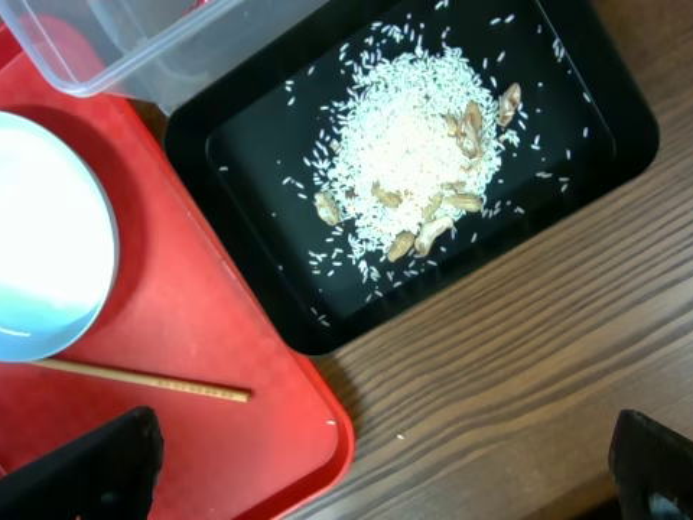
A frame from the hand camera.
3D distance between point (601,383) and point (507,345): 7.4 centimetres
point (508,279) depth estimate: 32.8 centimetres
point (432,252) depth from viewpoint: 33.0 centimetres
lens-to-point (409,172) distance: 32.3 centimetres
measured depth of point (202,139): 34.0 centimetres
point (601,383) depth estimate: 32.7 centimetres
